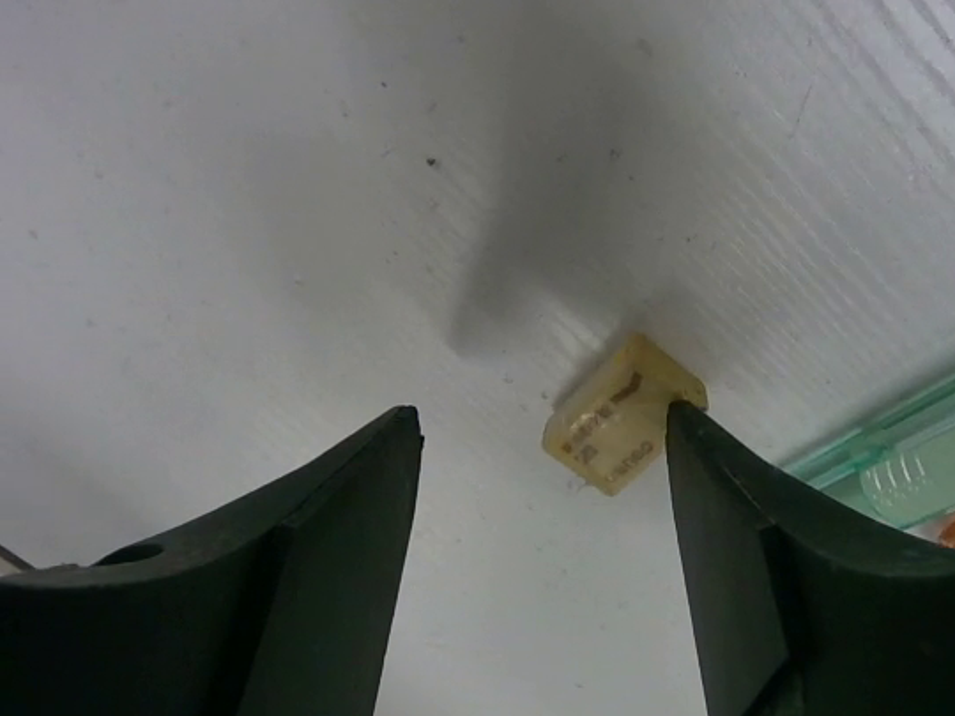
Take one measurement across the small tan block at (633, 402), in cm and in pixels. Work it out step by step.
Real size ≈ 3.5 cm
Edge pixels: (569, 467), (675, 361)
Size in pixels = √((675 − 569)² + (467 − 361)²) = 150 px
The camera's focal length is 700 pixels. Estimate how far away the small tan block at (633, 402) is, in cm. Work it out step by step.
Depth = focal length × real size ÷ size in pixels = 700 × 3.5 ÷ 150 = 16.3 cm
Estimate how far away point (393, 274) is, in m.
0.161
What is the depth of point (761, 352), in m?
0.154
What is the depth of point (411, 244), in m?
0.156
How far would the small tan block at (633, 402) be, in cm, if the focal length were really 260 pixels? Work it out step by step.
Depth = focal length × real size ÷ size in pixels = 260 × 3.5 ÷ 150 = 6.1 cm
